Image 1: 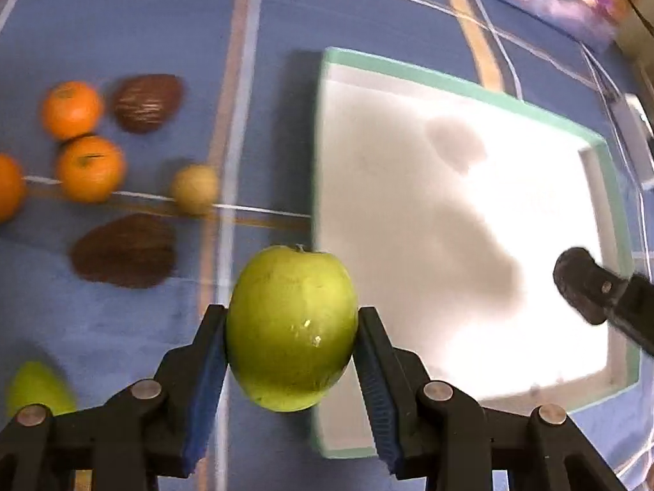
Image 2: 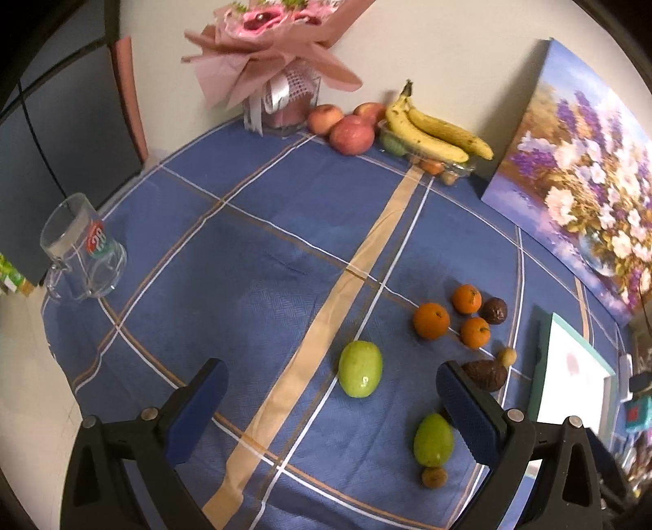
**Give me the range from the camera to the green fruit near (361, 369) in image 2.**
0.202 m.

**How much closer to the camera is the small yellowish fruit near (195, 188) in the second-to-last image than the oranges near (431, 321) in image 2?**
0.035 m.

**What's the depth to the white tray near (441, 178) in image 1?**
0.259 m.

